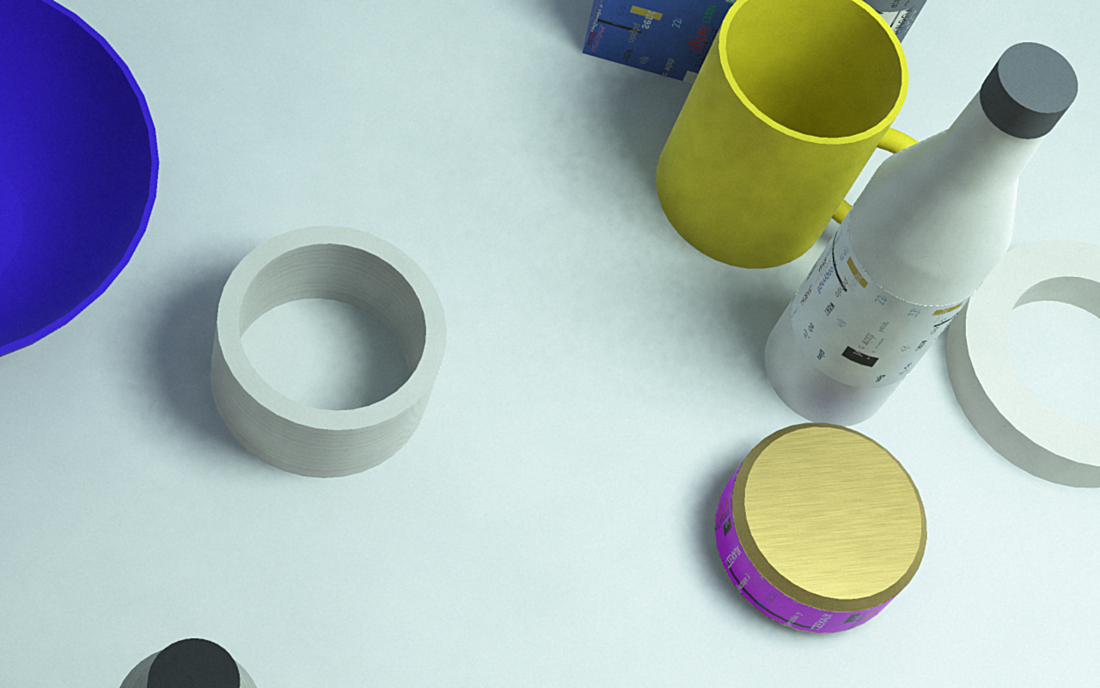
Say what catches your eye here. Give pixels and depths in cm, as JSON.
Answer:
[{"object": "bottle", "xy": [915, 246], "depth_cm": 78.4}]

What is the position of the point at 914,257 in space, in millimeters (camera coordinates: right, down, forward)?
(140, -33, 786)

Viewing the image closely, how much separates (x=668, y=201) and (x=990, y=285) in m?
0.151

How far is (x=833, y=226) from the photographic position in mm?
959

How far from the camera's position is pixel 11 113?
882 mm

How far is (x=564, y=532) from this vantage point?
86.0 centimetres

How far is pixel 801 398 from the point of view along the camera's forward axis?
0.898 meters

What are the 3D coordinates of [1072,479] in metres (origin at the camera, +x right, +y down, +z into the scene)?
(0.233, 0.060, 0.914)

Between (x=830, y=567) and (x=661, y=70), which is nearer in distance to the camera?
(x=830, y=567)

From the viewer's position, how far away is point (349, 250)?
0.849 m

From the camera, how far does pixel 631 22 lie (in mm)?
947

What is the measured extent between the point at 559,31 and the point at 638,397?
0.194 metres

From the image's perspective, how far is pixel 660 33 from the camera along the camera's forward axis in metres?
0.950

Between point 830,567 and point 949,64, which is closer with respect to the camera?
point 830,567

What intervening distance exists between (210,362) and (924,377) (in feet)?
1.052

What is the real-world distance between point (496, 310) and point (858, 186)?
0.635 feet

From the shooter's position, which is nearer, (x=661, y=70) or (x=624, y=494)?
(x=624, y=494)

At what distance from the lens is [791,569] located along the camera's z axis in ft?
2.738
